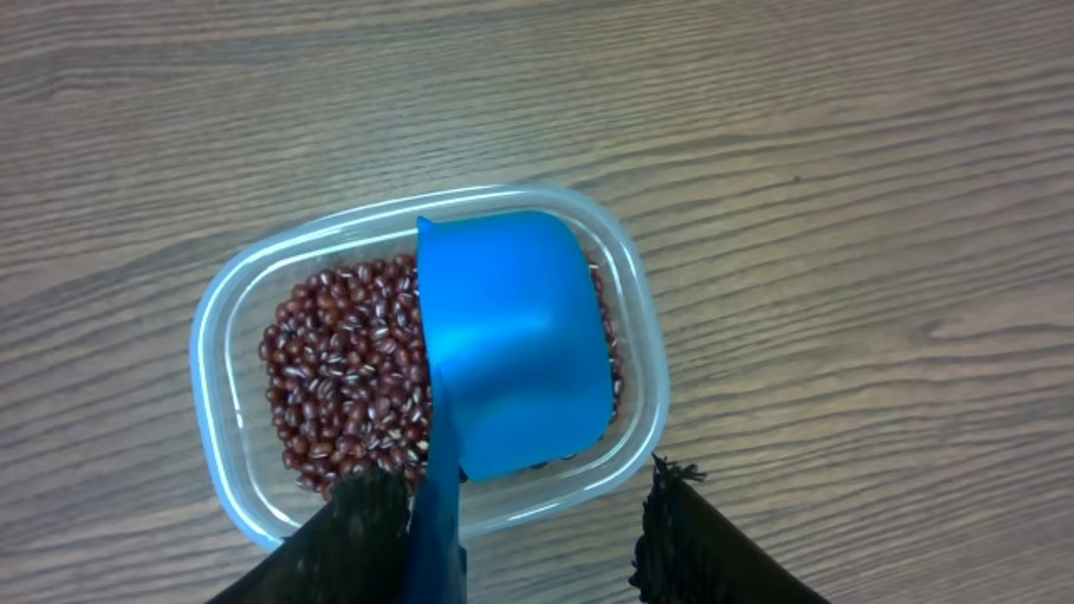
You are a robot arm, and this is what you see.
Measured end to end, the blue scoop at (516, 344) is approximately 7.6 centimetres.
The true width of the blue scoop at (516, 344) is 4.9 centimetres.
